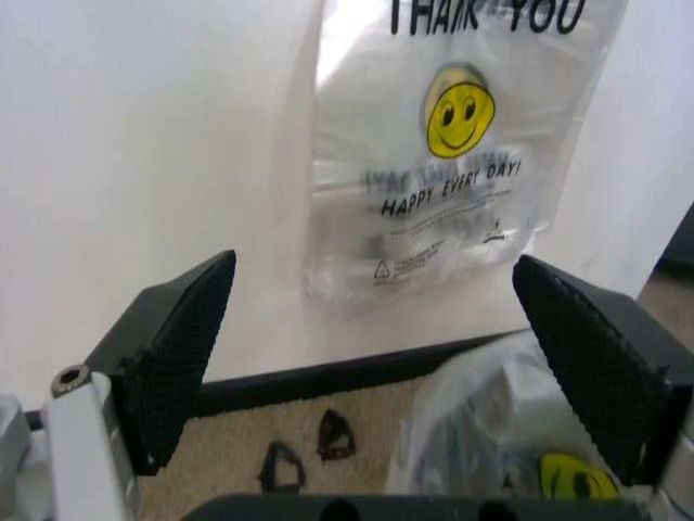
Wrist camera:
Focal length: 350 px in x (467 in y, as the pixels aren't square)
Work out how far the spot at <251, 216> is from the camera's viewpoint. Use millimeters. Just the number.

403

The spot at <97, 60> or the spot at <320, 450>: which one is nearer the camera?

spot at <97, 60>

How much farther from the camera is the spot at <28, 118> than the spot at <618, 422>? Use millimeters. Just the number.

226

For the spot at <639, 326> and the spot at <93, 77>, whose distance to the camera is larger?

spot at <93, 77>

